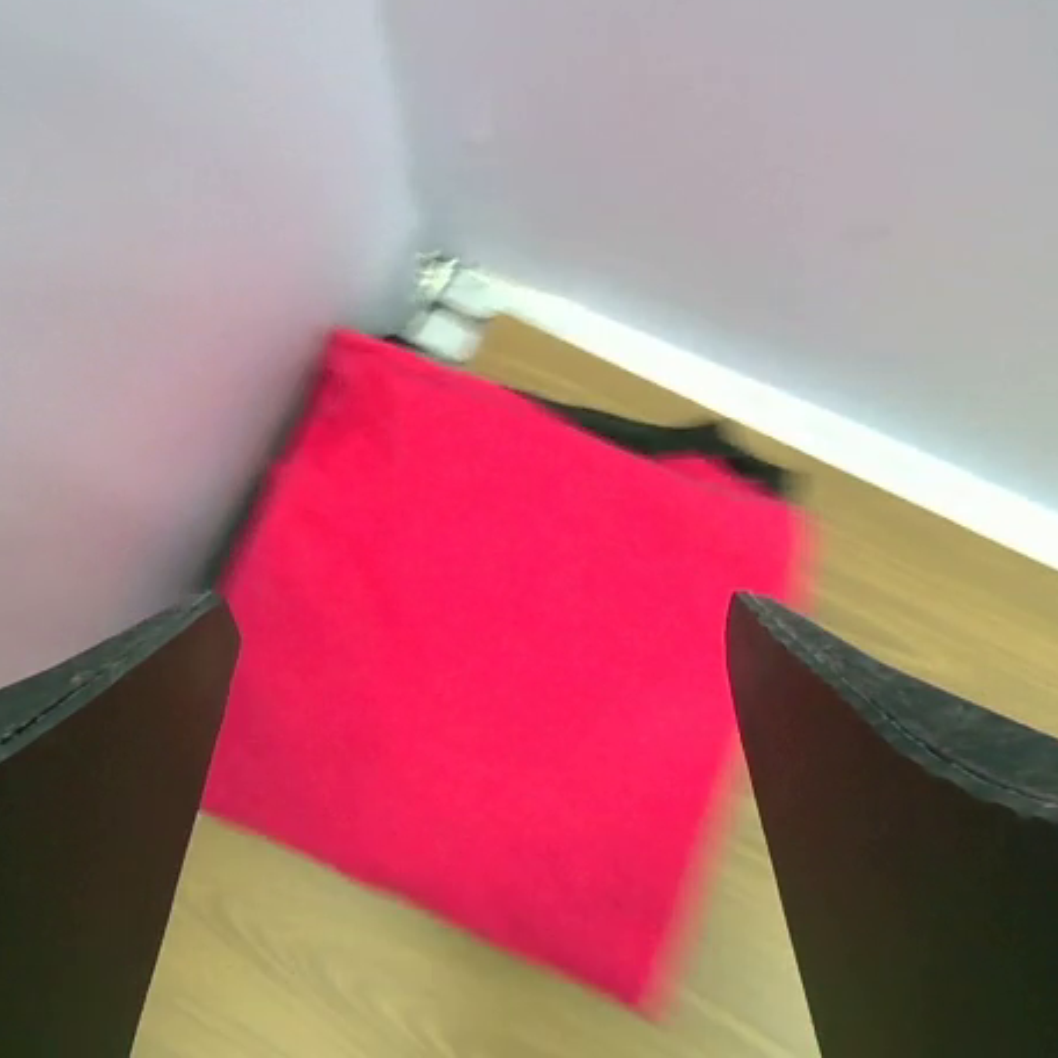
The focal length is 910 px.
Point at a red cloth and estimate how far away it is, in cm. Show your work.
Pixel: (479, 715)
Endpoints: (231, 570), (731, 755)
Apparent size = √((731 − 231)² + (755 − 570)²) = 533 px
Actual size ≈ 23.7 cm
Depth = focal length × actual size / apparent size = 910 × 23.7 / 533 = 40.5 cm
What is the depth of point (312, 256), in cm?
38.5
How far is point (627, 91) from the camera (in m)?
0.336
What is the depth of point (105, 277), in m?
0.274
